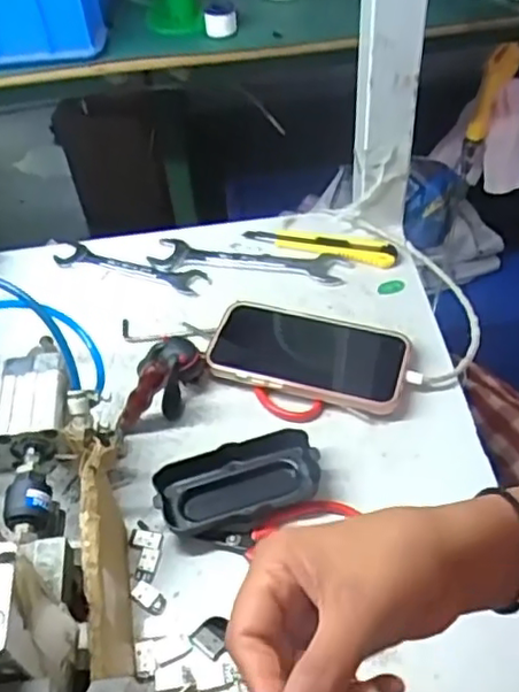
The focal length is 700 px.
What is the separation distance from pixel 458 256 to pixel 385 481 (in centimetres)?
62.0

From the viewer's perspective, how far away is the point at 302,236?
2.165ft

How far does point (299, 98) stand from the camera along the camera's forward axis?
886 mm

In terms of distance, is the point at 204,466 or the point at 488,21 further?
the point at 488,21

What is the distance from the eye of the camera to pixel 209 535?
0.46 m

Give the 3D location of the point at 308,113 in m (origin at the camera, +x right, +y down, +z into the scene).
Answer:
(0.064, -0.308, 0.935)

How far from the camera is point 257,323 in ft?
1.87

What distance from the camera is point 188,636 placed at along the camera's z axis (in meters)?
0.43

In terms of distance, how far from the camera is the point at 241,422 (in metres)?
0.53

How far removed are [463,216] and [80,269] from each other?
615mm

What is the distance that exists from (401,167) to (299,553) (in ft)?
1.33

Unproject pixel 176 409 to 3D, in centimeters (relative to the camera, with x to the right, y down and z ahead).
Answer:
(-6.4, 4.9, 53.8)

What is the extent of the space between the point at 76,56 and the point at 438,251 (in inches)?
22.97

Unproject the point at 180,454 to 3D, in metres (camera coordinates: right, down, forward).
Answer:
(-0.058, 0.079, 0.512)

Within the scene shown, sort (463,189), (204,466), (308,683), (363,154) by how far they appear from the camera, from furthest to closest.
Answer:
1. (463,189)
2. (363,154)
3. (204,466)
4. (308,683)

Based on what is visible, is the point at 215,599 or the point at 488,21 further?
the point at 488,21

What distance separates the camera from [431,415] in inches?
20.41

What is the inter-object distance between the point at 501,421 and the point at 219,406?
26.6 centimetres

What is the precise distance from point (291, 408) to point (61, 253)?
0.28 metres

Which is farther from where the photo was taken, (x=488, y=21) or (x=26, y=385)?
(x=488, y=21)

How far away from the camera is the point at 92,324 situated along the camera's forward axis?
600mm

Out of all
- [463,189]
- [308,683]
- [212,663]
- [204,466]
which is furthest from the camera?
[463,189]

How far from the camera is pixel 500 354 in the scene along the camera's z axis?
1.10m
